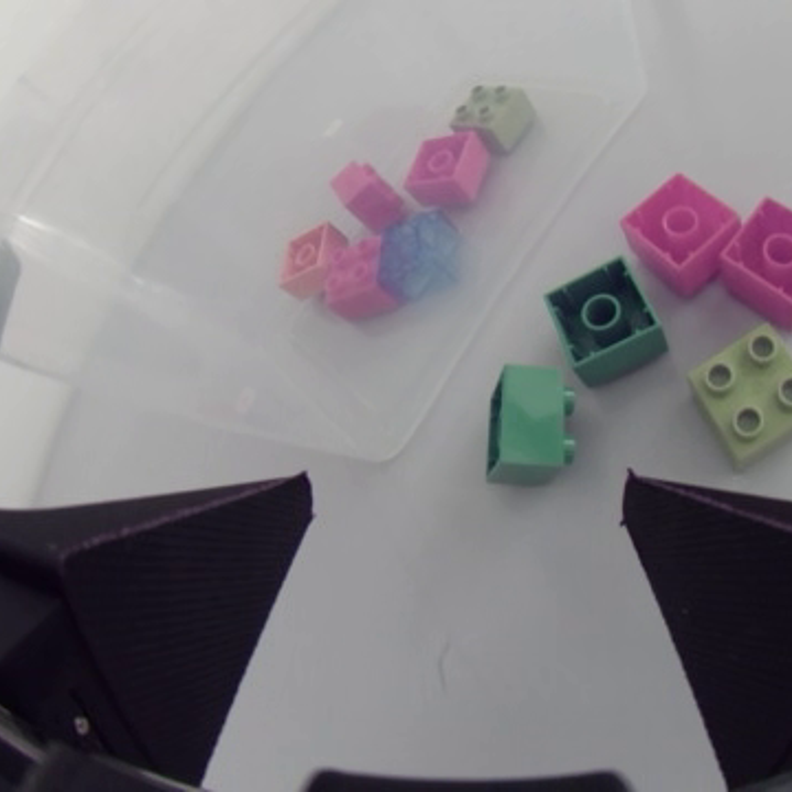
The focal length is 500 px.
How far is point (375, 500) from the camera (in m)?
0.20
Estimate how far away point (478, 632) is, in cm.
15.5
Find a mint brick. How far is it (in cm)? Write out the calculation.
Location: (533, 423)
Opposite edges: (489, 423), (565, 427)
Apparent span = sqrt((565 - 489)**2 + (427 - 423)**2) = 76 px
True span ~ 2.3 cm
Distance from the camera = focal length * true span / apparent span = 500 * 2.3 / 76 = 15.1 cm
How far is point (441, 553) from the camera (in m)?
0.17
